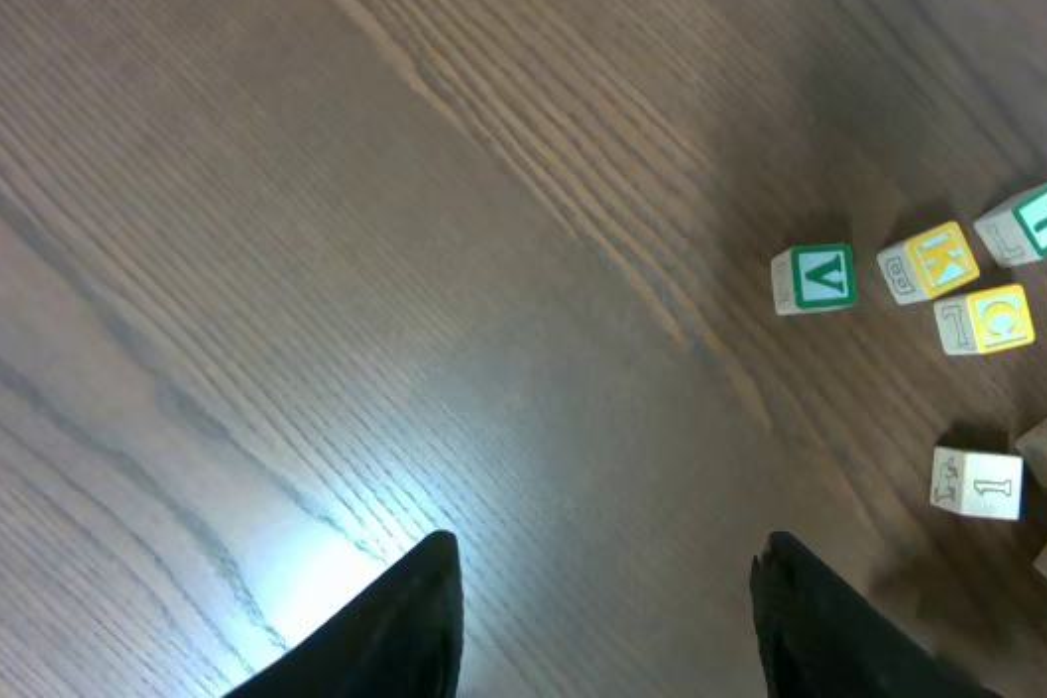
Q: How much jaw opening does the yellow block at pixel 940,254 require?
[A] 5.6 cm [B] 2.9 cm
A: B
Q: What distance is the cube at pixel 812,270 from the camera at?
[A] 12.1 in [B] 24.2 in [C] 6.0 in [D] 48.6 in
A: A
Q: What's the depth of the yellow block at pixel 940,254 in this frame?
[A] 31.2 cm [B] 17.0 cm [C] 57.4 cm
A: A
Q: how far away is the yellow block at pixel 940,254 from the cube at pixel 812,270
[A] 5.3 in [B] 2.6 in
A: B
